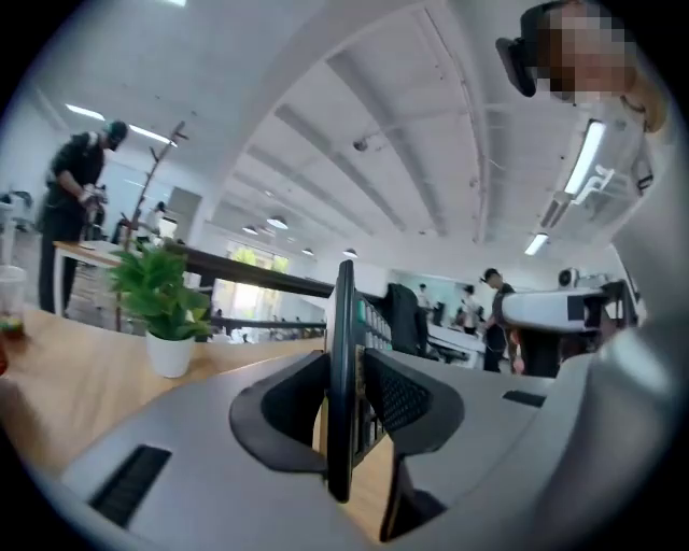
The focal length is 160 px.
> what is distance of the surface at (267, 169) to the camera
Around 392.0 cm.
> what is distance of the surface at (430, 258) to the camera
Around 564.2 cm.
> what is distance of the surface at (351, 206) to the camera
Around 549.0 cm.
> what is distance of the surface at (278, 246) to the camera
Around 689.3 cm.
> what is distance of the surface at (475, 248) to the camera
Around 459.2 cm.
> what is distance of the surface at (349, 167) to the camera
Around 358.4 cm.
